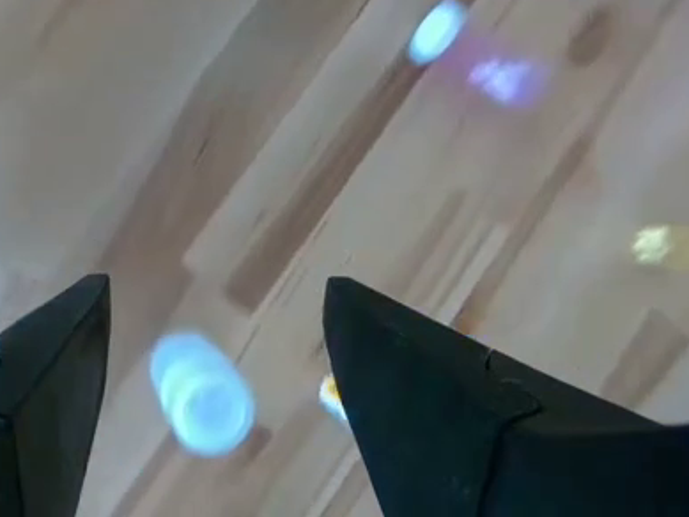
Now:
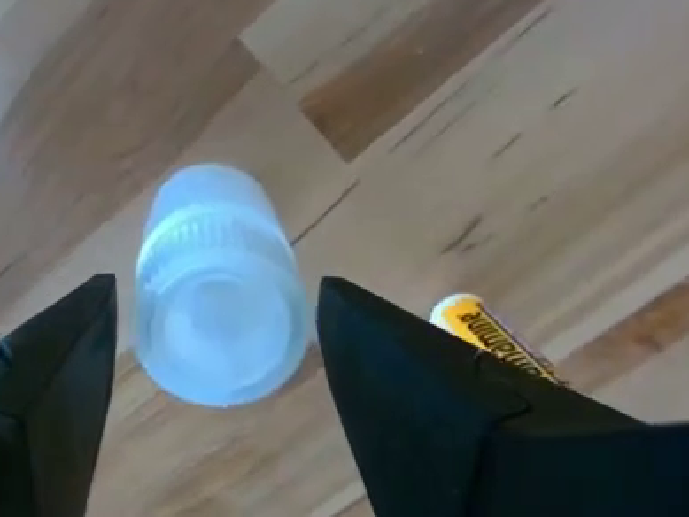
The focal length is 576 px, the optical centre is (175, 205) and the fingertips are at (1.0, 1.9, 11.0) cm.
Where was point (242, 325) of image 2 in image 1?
[226, 407]
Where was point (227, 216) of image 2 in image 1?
[204, 360]
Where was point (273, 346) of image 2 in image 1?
[237, 417]
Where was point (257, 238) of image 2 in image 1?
[217, 365]
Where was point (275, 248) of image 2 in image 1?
[227, 368]
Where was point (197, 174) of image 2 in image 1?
[172, 342]
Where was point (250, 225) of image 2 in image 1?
[211, 360]
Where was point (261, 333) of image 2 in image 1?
[230, 412]
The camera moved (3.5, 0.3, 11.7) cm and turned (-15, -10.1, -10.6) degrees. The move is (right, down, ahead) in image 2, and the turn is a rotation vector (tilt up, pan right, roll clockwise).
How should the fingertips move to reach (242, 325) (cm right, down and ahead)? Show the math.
In image 1: (226, 407)
Lens distortion: small
With the camera's turn undone = (226, 407) rotated by (15, 10.1, 10.6) degrees = (301, 267)
Parallax in x = 301 - 242 = 59 px
Pixels from centre = 301 - 175 = 126 px
Depth = (focal length · move right - pixels from centre · move ahead) / parallax = (576 · 3.5 - 126 · 11.7) / 59 = (2016 - 1474.2) / 59 = 541.8 / 59 = 9.2 cm
Right of the camera = (x - centre x) · depth / focal length = (242 - 175) · 9.2 / 576 = 1.1 cm
Down from the camera = (y - centre y) · depth / focal length = (325 - 205) · 9.2 / 576 = 1.9 cm
From the fingertips = (right, down, depth) - fingertips = (1.1, 1.9, 9.2) - (1.0, 1.9, 11.0) = (0.1, 0.0, -1.8) cm
Would closing now pinch that exact spot? yes
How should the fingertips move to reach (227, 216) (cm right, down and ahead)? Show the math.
In image 1: (204, 360)
Lens distortion: small
With the camera's turn undone = (204, 360) rotated by (15, 10.1, 10.6) degrees = (290, 220)
Parallax in x = 290 - 227 = 63 px
Pixels from centre = 290 - 175 = 115 px
Depth = (focal length · move right - pixels from centre · move ahead) / parallax = (576 · 3.5 - 115 · 11.7) / 63 = (2016 - 1345.5) / 63 = 670.5 / 63 = 10.6 cm
Right of the camera = (x - centre x) · depth / focal length = (227 - 175) · 10.6 / 576 = 1.0 cm
Down from the camera = (y - centre y) · depth / focal length = (216 - 205) · 10.6 / 576 = 0.2 cm
From the fingertips = (right, down, depth) - fingertips = (1.0, 0.2, 10.6) - (1.0, 1.9, 11.0) = (0.0, -1.7, -0.4) cm
Would closing now pinch that exact spot? maybe
